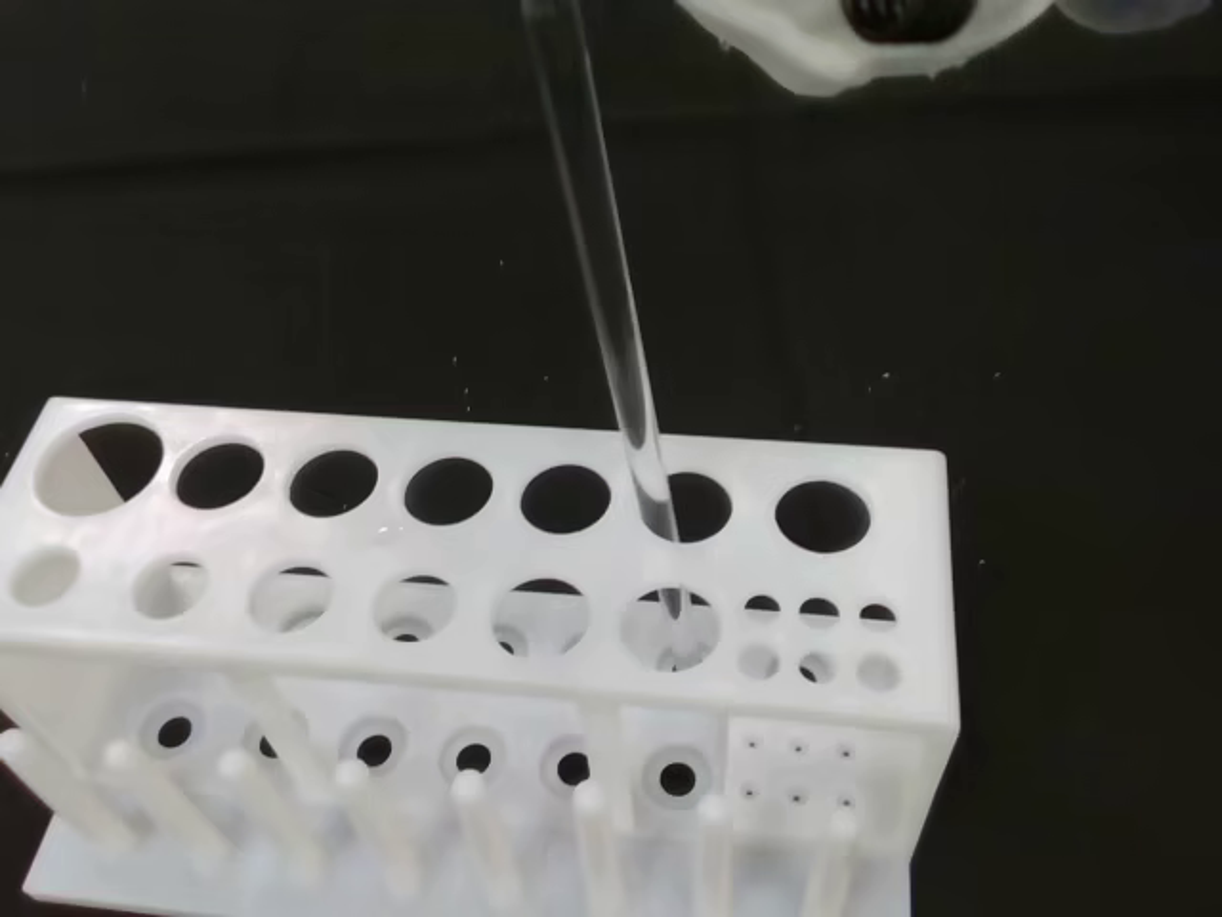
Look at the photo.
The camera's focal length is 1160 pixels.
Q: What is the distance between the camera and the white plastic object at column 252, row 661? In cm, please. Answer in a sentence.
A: In this image, the depth of the white plastic object at column 252, row 661 is roughly 25.6 centimetres.
